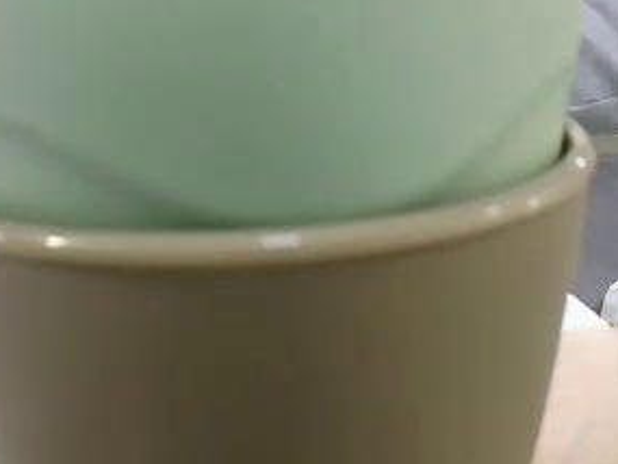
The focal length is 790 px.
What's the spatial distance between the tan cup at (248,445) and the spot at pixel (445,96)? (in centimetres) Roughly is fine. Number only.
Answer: 3
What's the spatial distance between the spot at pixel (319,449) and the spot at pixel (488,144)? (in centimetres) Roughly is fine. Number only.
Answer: 3
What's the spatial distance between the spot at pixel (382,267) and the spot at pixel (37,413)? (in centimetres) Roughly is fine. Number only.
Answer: 4
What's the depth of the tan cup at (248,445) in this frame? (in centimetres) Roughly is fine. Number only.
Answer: 7
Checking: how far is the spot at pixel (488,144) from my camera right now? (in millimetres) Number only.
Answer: 68
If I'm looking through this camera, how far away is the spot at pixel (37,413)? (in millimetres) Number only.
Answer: 69
